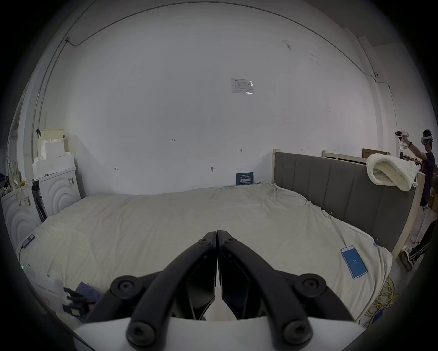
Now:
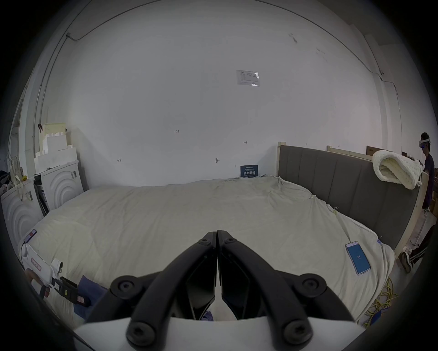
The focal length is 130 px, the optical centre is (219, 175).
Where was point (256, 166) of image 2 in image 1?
[251, 173]
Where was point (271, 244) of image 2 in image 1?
[266, 251]
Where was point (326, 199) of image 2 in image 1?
[321, 205]
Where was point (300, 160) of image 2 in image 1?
[294, 167]
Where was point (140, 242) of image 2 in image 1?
[137, 250]
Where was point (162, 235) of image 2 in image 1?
[159, 243]
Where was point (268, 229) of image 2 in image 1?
[262, 236]
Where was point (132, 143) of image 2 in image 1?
[128, 152]
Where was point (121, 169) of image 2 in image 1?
[117, 177]
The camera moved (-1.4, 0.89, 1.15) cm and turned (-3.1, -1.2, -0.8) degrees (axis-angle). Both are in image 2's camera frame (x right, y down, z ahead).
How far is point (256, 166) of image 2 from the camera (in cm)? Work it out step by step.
In image 1: (251, 173)
Lens distortion: small
Corrected for the turn = (251, 173) rotated by (3.1, 1.2, 0.8) degrees = (254, 166)
Shift in x = 254 - 256 = -2 px, too small to triangulate
Estimated depth ≈ 121.9 cm
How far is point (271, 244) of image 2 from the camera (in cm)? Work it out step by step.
In image 1: (266, 251)
Lens distortion: too large to triangulate
Estimated depth ≈ 40.2 cm
